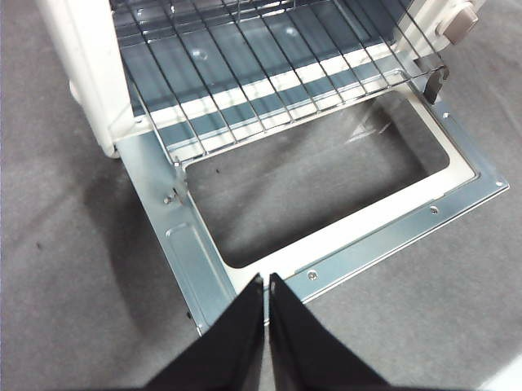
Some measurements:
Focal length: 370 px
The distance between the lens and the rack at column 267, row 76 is 30.9 cm.
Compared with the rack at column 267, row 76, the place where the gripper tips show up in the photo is lower.
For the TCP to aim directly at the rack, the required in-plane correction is 0.0 cm to the right and 5.7 cm up.
